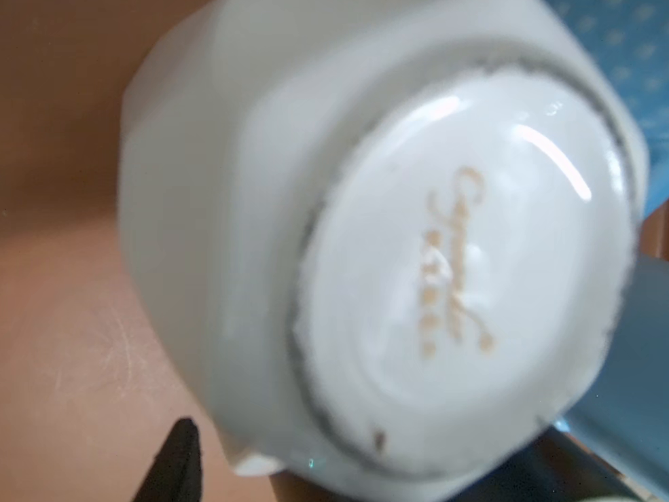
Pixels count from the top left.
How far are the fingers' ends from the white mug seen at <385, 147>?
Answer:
The white mug seen at <385, 147> is 75 mm away.
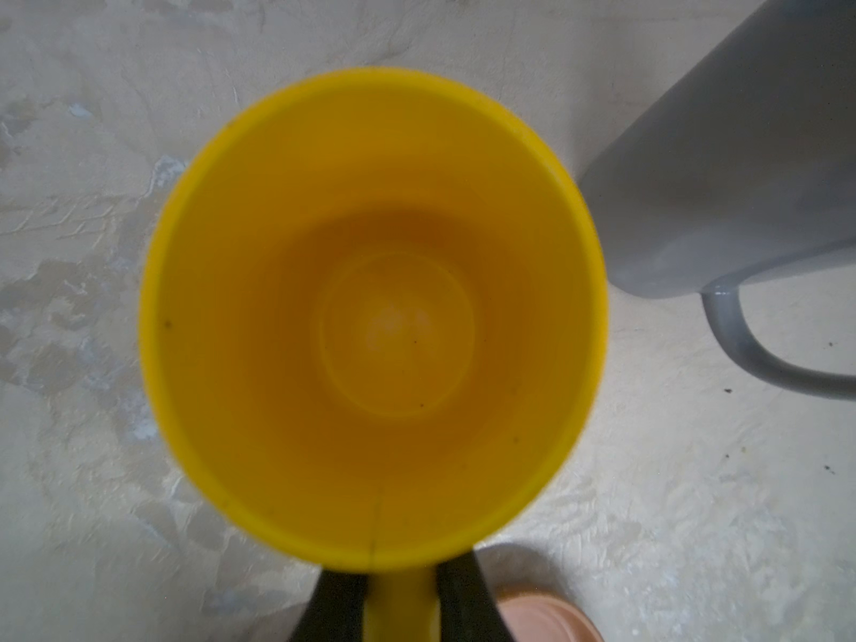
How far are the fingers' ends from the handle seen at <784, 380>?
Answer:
The handle seen at <784, 380> is 137 mm away.
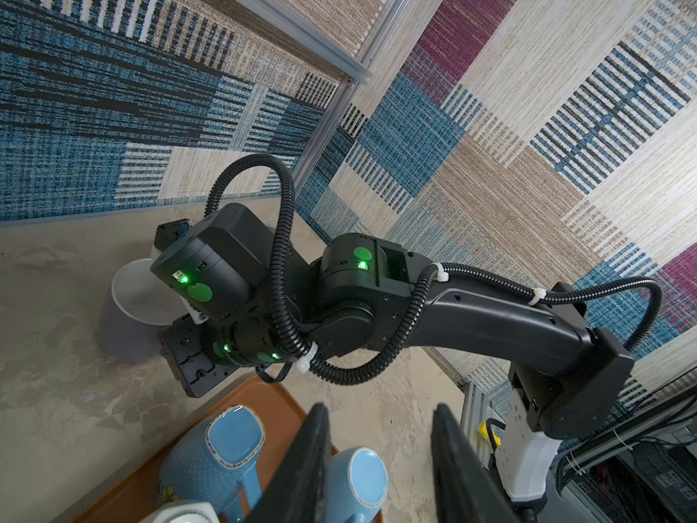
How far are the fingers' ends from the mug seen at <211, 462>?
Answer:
The mug seen at <211, 462> is 259 mm away.
